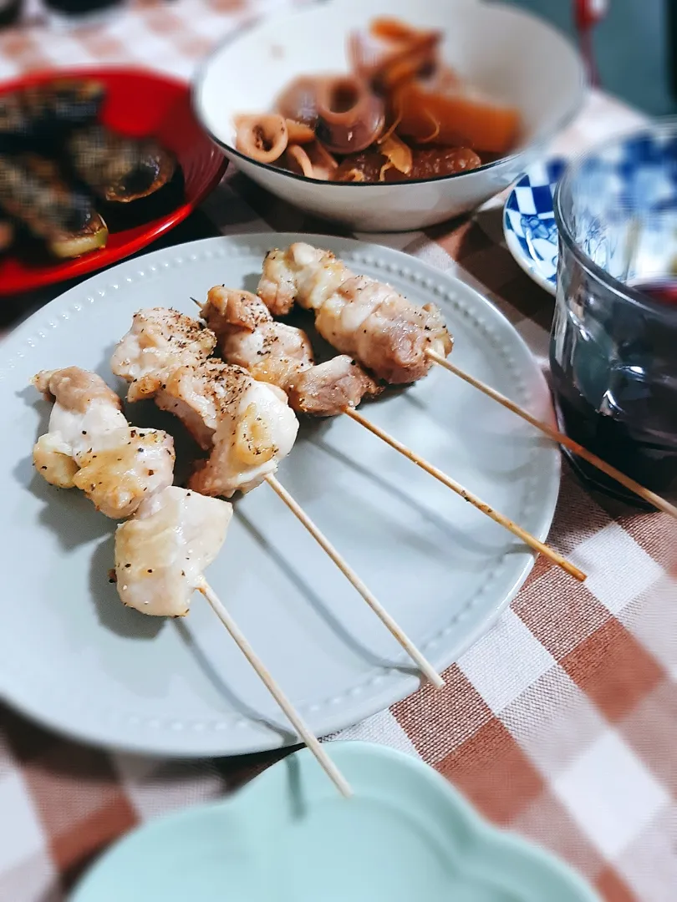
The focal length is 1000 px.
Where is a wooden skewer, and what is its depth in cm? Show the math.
Pixel: (470, 496)
Edges: (345, 407), (585, 577)
Size in the image = sqrt((585 - 345)**2 + (577 - 407)**2) = 294 px
Actual size ~ 9.7 cm
Depth = focal length * actual size / size in the image = 1000 * 9.7 / 294 = 33.0 cm
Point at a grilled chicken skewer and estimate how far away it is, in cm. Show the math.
Pixel: (155, 519)
Edges: (47, 371), (343, 793)
Size in the image = sqrt((343 - 47)**2 + (793 - 371)**2) = 515 px
Actual size ~ 17.0 cm
Depth = focal length * actual size / size in the image = 1000 * 17.0 / 515 = 33.0 cm
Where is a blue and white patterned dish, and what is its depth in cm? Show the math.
Pixel: (533, 222)
Edges: (533, 280), (535, 164)
Size in the image = sqrt((535 - 533)**2 + (280 - 164)**2) = 116 px
Actual size ~ 4.8 cm
Depth = focal length * actual size / size in the image = 1000 * 4.8 / 116 = 41.4 cm
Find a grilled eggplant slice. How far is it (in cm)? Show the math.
Pixel: (119, 164)
Edges: (67, 149), (170, 179)
Size in the image = sqrt((170 - 67)**2 + (179 - 149)**2) = 107 px
Actual size ~ 4.9 cm
Depth = focal length * actual size / size in the image = 1000 * 4.9 / 107 = 45.8 cm
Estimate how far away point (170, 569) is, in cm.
31.6
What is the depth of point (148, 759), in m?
0.30
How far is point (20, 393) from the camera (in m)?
0.38
